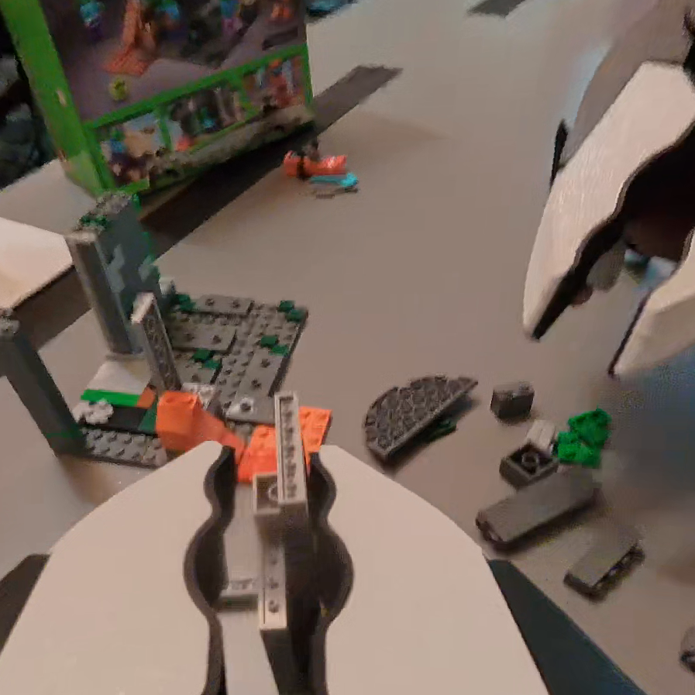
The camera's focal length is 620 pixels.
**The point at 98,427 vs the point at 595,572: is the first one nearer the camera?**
no

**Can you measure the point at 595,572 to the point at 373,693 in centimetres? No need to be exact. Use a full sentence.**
The distance from the point at 595,572 to the point at 373,693 is 18 centimeters.

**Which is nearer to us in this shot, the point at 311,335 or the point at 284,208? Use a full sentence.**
Between the point at 311,335 and the point at 284,208, the one that comes first in depth is the point at 311,335.

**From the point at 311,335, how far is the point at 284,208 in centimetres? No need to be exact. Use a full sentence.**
Measured point to point, the point at 311,335 and the point at 284,208 are 15 centimeters apart.

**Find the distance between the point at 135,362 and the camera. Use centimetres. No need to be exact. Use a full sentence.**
Relative to the camera, the point at 135,362 sits at a depth of 33 centimeters.

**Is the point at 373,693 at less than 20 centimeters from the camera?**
yes

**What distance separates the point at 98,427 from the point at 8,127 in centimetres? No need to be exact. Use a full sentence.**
A string stretched from the point at 98,427 to the point at 8,127 would measure 279 centimeters.

